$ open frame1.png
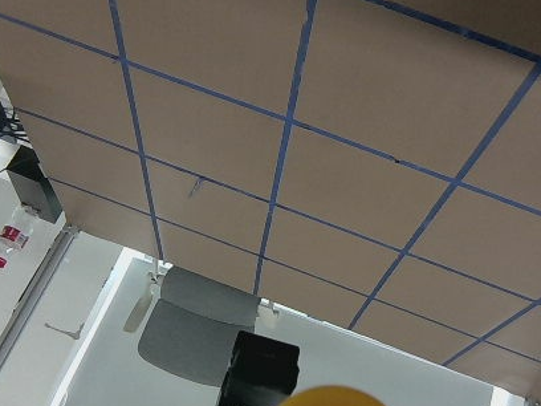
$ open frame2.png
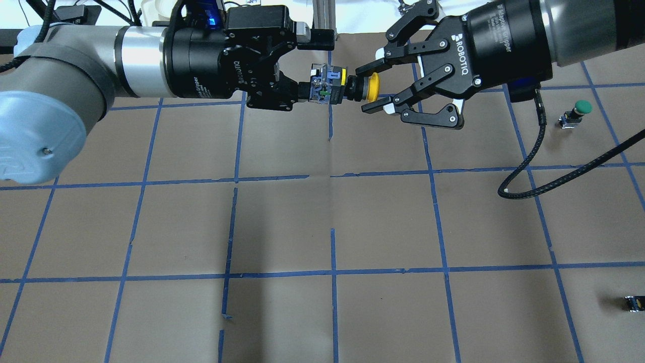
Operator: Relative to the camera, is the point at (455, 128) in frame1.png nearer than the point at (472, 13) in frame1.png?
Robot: no
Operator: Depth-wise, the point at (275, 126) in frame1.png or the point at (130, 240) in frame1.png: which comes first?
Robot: point at (275, 126) in frame1.png
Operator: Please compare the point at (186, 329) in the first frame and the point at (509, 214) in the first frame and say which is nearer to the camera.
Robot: point at (509, 214) in the first frame
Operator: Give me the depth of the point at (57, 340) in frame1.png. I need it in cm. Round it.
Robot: 245
